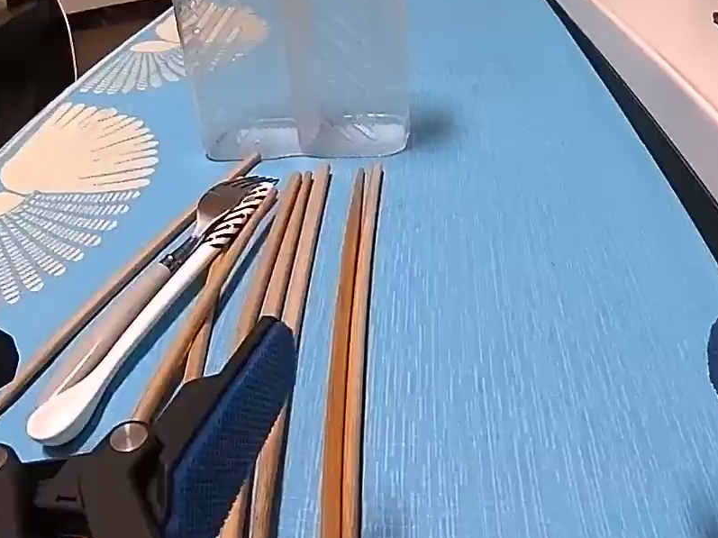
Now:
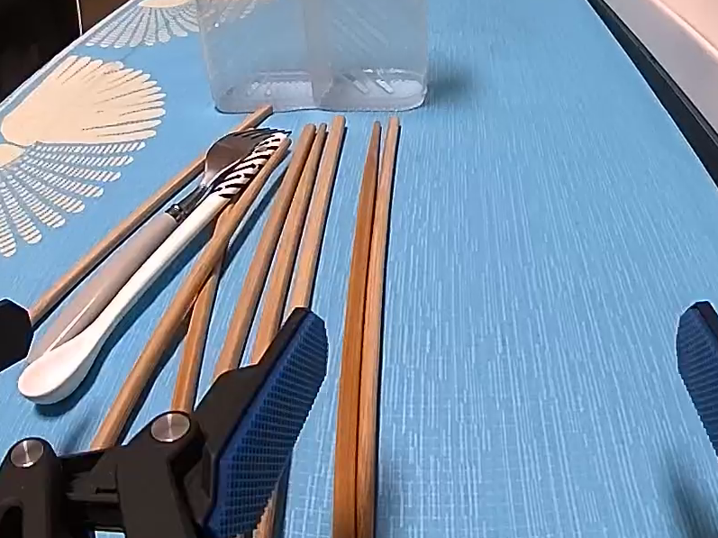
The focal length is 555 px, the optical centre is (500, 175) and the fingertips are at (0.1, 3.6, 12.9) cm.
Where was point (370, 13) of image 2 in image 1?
[353, 57]
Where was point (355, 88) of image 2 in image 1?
[339, 134]
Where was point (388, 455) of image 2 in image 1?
[371, 490]
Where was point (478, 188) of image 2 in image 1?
[459, 233]
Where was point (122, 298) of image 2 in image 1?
[121, 346]
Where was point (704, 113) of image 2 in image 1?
[684, 153]
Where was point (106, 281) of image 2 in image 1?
[106, 329]
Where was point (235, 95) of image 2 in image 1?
[225, 142]
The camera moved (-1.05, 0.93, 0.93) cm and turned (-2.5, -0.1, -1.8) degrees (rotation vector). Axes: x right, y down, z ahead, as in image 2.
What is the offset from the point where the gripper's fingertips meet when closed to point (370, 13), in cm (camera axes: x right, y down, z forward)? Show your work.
In image 1: (353, 57)
Lens distortion: too large to triangulate
Depth: about 29.7 cm
Right of the camera: about -7.3 cm
Down from the camera: about -9.1 cm
Offset = (right, down, depth) - fingertips = (-7.3, -9.1, 29.7) - (0.1, 3.6, 12.9) = (-7.4, -12.7, 16.8) cm
Would closing now pinch that exact spot? no
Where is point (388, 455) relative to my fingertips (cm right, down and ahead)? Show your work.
In image 1: (371, 490)
Lens distortion: too large to triangulate
Depth: about 14.9 cm
Right of the camera: about -3.4 cm
Down from the camera: about 8.4 cm
Offset = (right, down, depth) - fingertips = (-3.4, 8.4, 14.9) - (0.1, 3.6, 12.9) = (-3.5, 4.8, 2.0) cm
Would closing now pinch that exact spot? no
